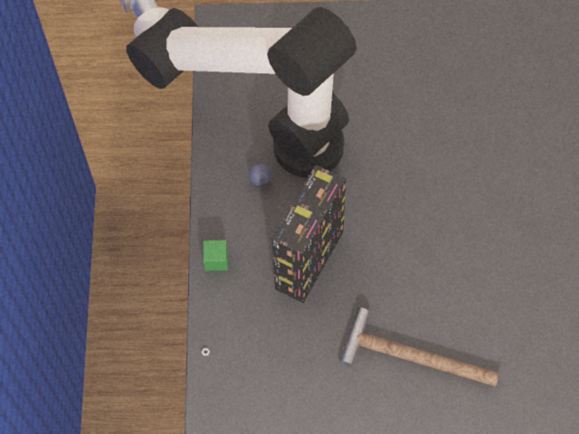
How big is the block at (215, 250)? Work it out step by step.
Actual span ≈ 5.5 cm
Edges: (215, 240), (215, 269)
Span in the image = 269 - 240 = 29 px
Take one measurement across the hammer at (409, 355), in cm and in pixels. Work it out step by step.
Actual span ≈ 28.2 cm
Edges: (347, 335), (495, 384)
Span in the image = √((495 - 347)² + (384 - 335)²) = 156 px
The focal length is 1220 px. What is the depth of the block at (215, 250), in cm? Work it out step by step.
Depth = focal length × actual span / span in the image = 1220 × 5.5 / 29 = 231.4 cm
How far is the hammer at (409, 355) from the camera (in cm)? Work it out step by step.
Depth = focal length × actual span / span in the image = 1220 × 28.2 / 156 = 220.5 cm
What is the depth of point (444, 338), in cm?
225.4
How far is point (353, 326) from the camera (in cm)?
224.1
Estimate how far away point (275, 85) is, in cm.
251.0
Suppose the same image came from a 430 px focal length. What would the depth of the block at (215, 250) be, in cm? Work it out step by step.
Depth = focal length × actual span / span in the image = 430 × 5.5 / 29 = 81.6 cm
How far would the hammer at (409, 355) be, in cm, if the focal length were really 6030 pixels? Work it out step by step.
Depth = focal length × actual span / span in the image = 6030 × 28.2 / 156 = 1090.0 cm
